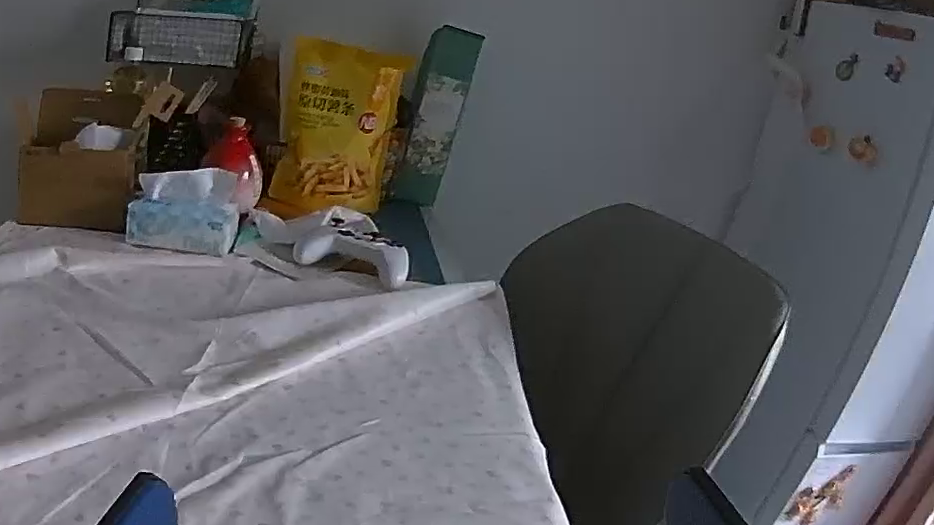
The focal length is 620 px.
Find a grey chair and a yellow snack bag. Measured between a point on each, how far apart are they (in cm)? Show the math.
Grey chair: pixel (637, 364), depth ~ 86.5 cm
Yellow snack bag: pixel (336, 131), depth ~ 97.6 cm
Gap in the image plane ~ 58.9 cm
Depth gap = 97.6 - 86.5 = 11.1 cm
Distance = sqrt(gap in the image plane**2 + depth gap**2) = sqrt(58.9**2 + 11.1**2) = 59.9 cm
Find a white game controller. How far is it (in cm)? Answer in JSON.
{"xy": [339, 247], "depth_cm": 80.7}
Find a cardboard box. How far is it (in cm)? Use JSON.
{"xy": [74, 163], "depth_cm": 70.2}
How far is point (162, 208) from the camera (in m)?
0.721
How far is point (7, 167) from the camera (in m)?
1.113
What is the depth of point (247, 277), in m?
0.727
